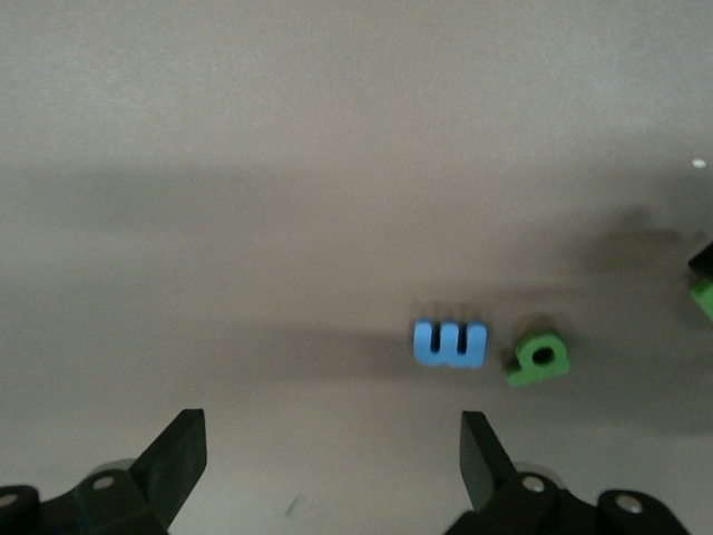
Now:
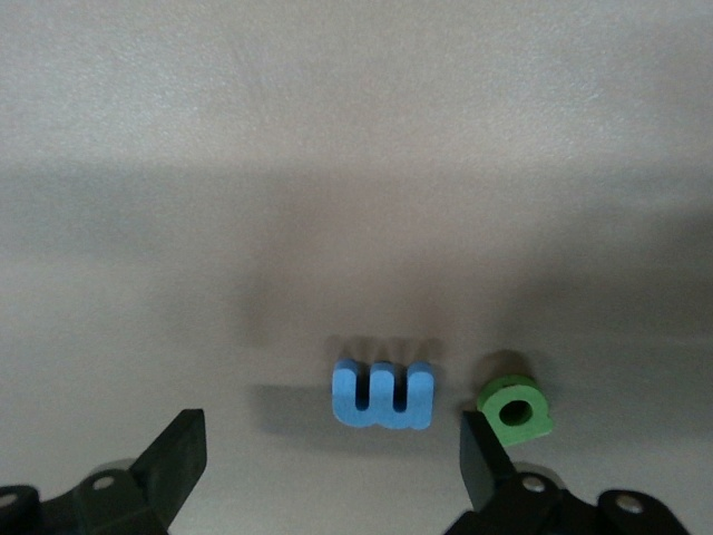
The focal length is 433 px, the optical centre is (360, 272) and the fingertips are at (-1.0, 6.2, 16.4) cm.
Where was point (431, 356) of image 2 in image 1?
[484, 315]
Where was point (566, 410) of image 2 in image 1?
[581, 356]
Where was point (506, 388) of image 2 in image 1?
[537, 337]
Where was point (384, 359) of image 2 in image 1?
[451, 317]
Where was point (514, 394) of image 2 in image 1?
[542, 342]
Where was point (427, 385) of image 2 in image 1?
[481, 336]
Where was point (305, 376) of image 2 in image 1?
[394, 328]
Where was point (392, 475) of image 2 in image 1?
[453, 402]
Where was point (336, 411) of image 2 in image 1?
[415, 353]
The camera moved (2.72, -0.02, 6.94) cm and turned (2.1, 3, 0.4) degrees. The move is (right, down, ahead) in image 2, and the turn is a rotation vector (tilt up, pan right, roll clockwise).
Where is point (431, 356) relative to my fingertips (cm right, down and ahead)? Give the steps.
In image 1: (484, 315)
Lens distortion: small
Without the rotation = (484, 315) rotated by (-2.1, -3, -0.4) degrees = (461, 330)
Parallax in x = 461 − 431 = 30 px
Pixels from centre = 461 − 360 = 101 px
Depth = (focal length × move right − pixels from centre × move ahead) ÷ parallax = (433 × 2.72 − 101 × 6.94) ÷ 30 = (1177.76 − 700.94) ÷ 30 = 476.82 ÷ 30 = 15.9 cm
Right of the camera = (x − centre x) × depth ÷ focal length = (431 − 360) × 15.9 ÷ 433 = 2.6 cm
Down from the camera = (y − centre y) × depth ÷ focal length = (356 − 272) × 15.9 ÷ 433 = 3.1 cm
Offset = (right, down, depth) − fingertips = (2.6, 3.1, 15.9) − (-1.0, 6.2, 16.4) = (3.6, -3.1, -0.5) cm
Would the fingertips close on that exact spot? no
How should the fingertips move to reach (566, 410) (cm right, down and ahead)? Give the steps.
In image 1: (581, 356)
Lens distortion: small
Without the rotation = (581, 356) rotated by (-2.1, -3, -0.4) degrees = (555, 369)
Parallax in y = 369 − 410 = -41 px
Pixels from centre = 369 − 272 = 97 px
Depth = (focal length × move down − pixels from centre × move ahead) ÷ parallax = (433 × (-0.02) − 97 × 6.94) ÷ (-41) = (-8.66 − 673.18) ÷ (-41) = -681.84 ÷ (-41) = 16.6 cm
Right of the camera = (x − centre x) × depth ÷ focal length = (566 − 360) × 16.6 ÷ 433 = 7.9 cm
Down from the camera = (y − centre y) × depth ÷ focal length = (410 − 272) × 16.6 ÷ 433 = 5.3 cm
Offset = (right, down, depth) − fingertips = (7.9, 5.3, 16.6) − (-1.0, 6.2, 16.4) = (8.9, -0.9, 0.2) cm
Would the fingertips close on that exact spot? no
